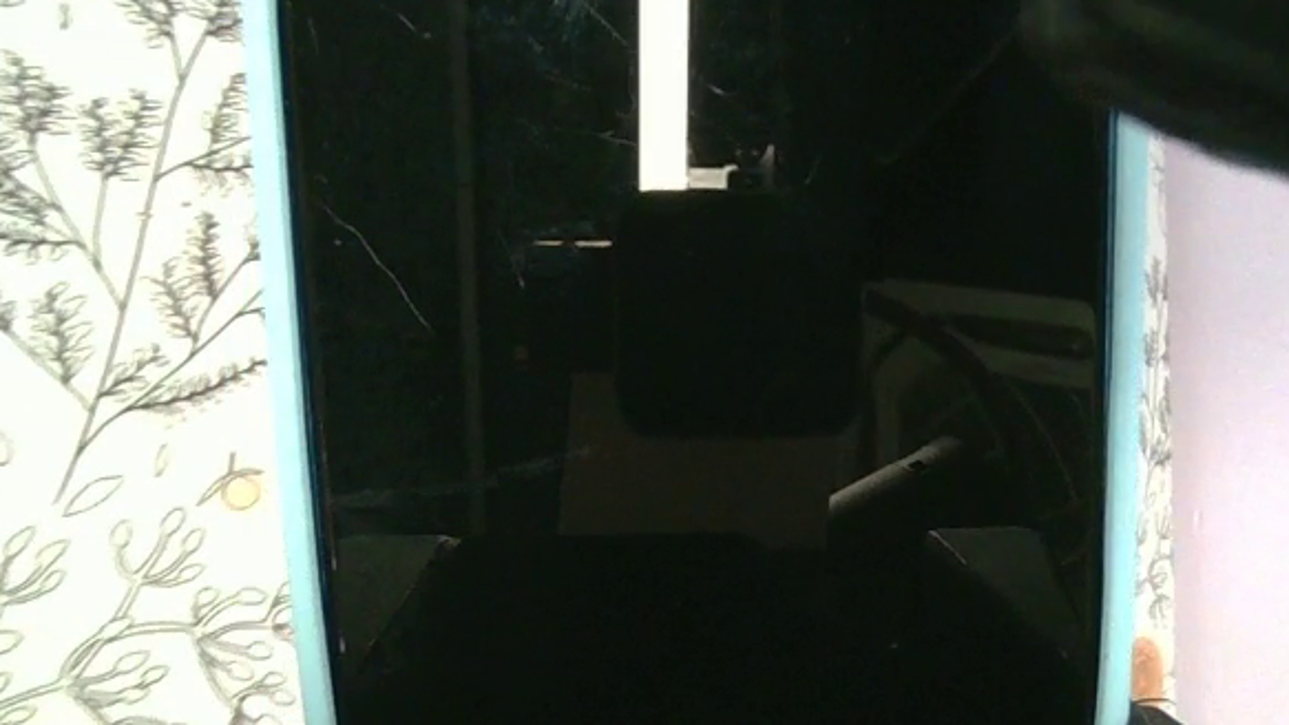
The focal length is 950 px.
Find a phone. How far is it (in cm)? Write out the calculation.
Location: (686, 195)
Edges: (279, 428), (1102, 428)
Size in the image = 1102 - 279 = 823 px
Physical size: about 7.0 cm
Depth = focal length * physical size / size in the image = 950 * 7.0 / 823 = 8.1 cm
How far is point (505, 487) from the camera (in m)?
0.082
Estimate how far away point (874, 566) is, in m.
0.084
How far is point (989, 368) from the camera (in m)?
0.082
